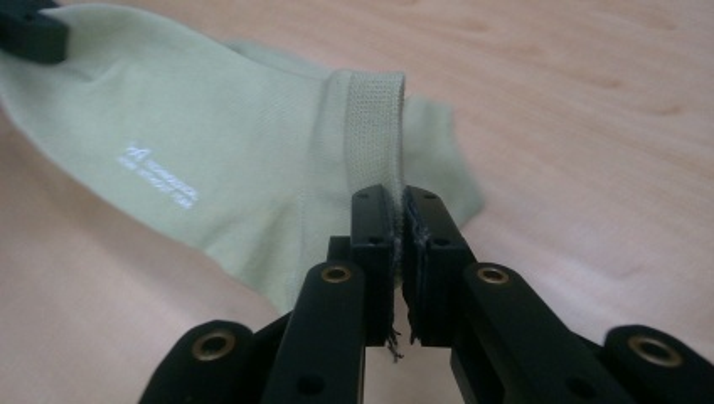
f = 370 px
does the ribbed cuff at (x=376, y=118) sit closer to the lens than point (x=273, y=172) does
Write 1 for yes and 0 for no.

1

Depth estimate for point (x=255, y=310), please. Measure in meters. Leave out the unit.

0.18

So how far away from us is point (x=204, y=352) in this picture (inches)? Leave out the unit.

2

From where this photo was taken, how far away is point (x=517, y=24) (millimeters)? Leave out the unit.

232

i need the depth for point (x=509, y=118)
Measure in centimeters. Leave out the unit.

21

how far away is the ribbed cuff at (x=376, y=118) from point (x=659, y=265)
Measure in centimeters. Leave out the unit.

16

